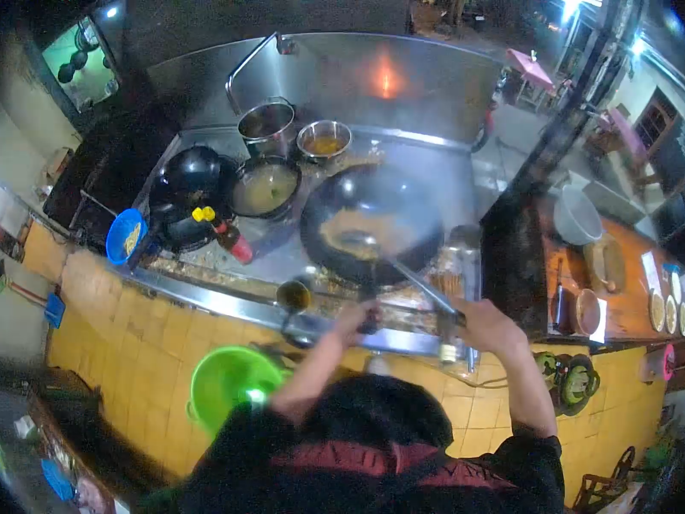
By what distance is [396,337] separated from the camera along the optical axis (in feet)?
2.52

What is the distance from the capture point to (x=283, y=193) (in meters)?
0.89

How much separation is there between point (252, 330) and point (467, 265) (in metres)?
1.11

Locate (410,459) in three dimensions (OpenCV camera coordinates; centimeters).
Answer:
(7.9, 23.2, 22.8)

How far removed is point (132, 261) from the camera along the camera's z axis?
2.478 feet

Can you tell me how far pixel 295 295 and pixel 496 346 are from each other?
522mm

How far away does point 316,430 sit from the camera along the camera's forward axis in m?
0.30

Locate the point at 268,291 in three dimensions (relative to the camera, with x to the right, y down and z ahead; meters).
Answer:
(-0.236, 0.109, 0.815)

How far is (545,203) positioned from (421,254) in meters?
0.51

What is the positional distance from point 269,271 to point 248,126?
580 millimetres

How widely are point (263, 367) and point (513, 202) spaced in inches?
41.44

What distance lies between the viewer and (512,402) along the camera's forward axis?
0.963 feet

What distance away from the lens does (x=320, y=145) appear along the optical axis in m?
0.93

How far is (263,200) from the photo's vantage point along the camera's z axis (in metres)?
0.87

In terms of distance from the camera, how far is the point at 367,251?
2.274 ft

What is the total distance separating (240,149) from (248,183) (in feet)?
0.57

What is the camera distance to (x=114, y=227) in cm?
76.3

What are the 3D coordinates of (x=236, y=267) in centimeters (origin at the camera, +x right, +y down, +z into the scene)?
(-35.2, 3.6, 83.0)
